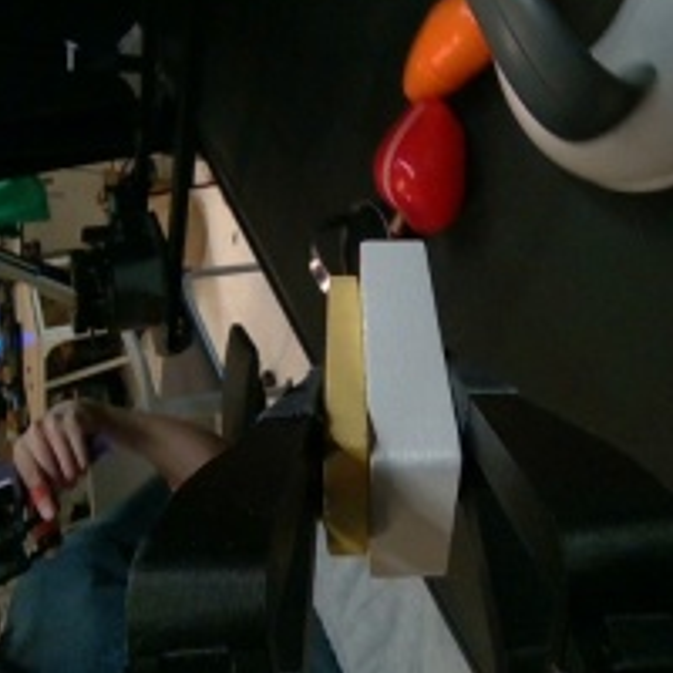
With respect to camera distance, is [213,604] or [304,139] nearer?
[213,604]

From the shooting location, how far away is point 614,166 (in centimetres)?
23.6

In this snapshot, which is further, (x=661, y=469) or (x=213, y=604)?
(x=661, y=469)

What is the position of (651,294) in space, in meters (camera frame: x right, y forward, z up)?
(0.162, 0.265, 0.016)

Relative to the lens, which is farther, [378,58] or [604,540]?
[378,58]

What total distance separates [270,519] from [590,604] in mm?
46

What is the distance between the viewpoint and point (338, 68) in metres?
0.505

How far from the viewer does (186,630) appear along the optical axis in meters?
0.071

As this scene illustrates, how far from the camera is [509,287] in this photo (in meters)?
0.343

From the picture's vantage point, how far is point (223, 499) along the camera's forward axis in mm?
84

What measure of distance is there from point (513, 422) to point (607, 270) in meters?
0.220

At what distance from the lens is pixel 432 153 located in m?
0.348

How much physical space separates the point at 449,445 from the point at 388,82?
0.373m

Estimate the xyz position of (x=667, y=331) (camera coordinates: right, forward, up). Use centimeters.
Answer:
(16.7, 25.9, 0.2)

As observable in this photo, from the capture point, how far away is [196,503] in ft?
0.275

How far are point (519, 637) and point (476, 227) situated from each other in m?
0.289

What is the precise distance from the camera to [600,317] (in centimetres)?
28.9

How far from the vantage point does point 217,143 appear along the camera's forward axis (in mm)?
805

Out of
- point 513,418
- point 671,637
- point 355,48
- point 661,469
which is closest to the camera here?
point 671,637

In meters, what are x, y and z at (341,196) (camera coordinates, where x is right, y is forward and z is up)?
(0.005, 0.516, 0.102)

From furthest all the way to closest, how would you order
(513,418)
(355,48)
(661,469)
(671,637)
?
(355,48)
(661,469)
(513,418)
(671,637)

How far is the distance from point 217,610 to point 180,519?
1.3 centimetres

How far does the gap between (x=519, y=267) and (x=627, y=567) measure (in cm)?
28.3
